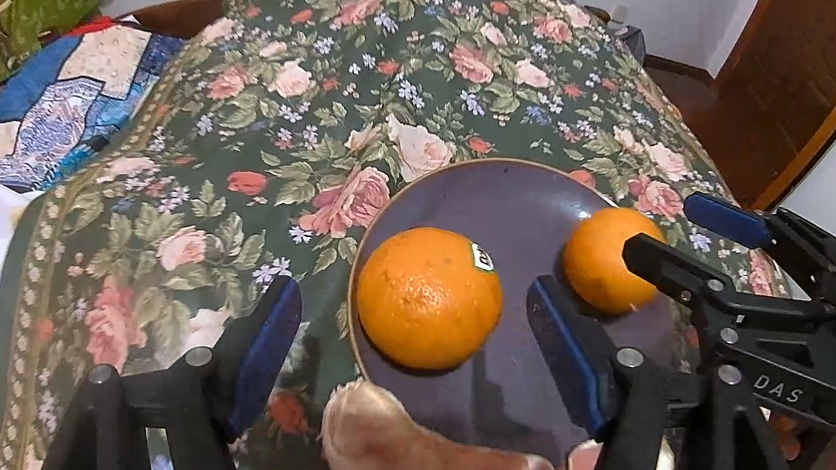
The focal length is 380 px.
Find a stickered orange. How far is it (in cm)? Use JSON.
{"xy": [429, 299], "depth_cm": 14.5}
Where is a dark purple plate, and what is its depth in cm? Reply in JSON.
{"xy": [501, 194], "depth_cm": 23.9}
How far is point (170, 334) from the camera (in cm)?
14.6
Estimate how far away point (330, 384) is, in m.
0.158
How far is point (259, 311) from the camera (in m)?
0.090
